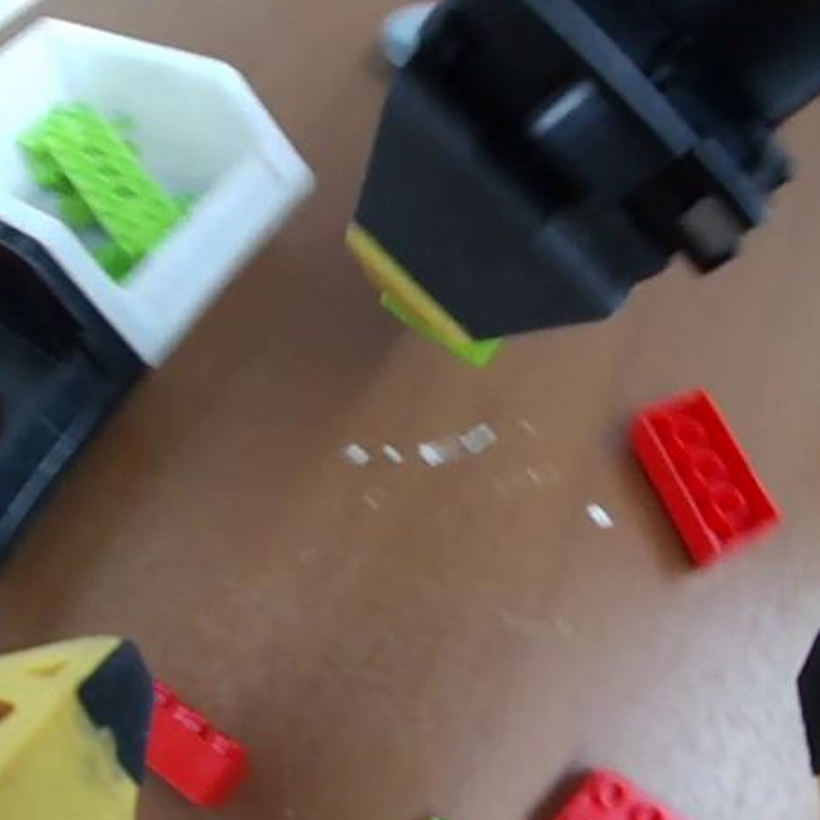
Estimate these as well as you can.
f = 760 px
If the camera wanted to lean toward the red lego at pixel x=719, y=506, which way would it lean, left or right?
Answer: Right
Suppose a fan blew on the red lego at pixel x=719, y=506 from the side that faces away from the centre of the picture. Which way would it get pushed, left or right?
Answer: Left
